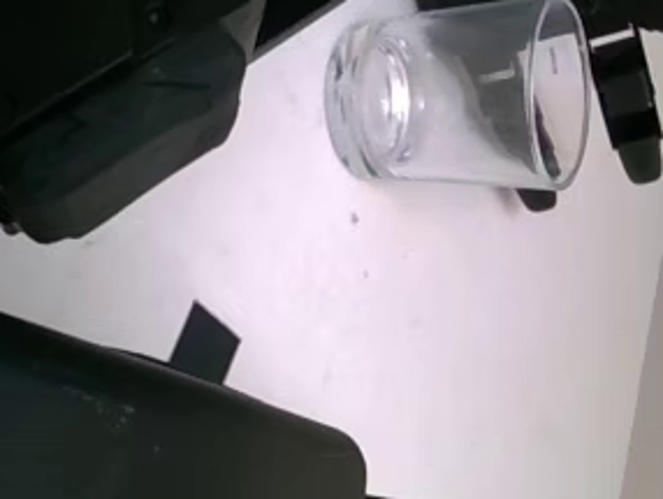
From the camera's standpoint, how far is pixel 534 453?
21.44 inches

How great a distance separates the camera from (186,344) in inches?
10.90

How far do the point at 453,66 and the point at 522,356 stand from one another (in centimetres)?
24.2

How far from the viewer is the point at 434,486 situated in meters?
0.430

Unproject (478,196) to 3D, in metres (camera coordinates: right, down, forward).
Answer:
(0.073, -0.027, 0.454)

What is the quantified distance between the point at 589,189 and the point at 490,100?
31.5cm

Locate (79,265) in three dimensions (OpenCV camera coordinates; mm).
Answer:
(-66, 4, 238)

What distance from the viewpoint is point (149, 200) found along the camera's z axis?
25.8cm

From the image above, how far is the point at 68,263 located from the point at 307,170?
11.4 centimetres

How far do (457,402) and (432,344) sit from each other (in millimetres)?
43

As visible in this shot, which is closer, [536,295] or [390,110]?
[390,110]

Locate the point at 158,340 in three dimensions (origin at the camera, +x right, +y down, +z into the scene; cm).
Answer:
(-5.0, 2.6, 26.6)

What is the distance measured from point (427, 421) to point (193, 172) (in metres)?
0.196

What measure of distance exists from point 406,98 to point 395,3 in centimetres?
5.7

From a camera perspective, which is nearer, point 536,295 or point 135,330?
point 135,330

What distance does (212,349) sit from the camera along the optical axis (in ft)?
0.941

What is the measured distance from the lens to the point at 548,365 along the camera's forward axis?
1.829 ft

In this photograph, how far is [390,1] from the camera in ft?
1.191

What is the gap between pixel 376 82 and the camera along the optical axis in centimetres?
33.4

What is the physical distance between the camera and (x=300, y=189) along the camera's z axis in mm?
323
